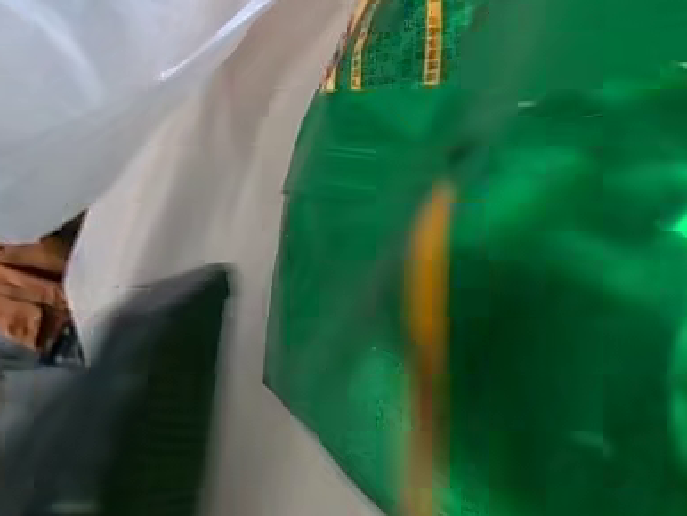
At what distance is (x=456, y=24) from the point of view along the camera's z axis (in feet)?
0.37

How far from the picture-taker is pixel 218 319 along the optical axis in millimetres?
92

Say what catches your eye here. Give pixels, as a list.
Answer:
- packet (606, 248)

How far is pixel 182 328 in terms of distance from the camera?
8.3 centimetres

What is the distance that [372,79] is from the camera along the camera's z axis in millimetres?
132
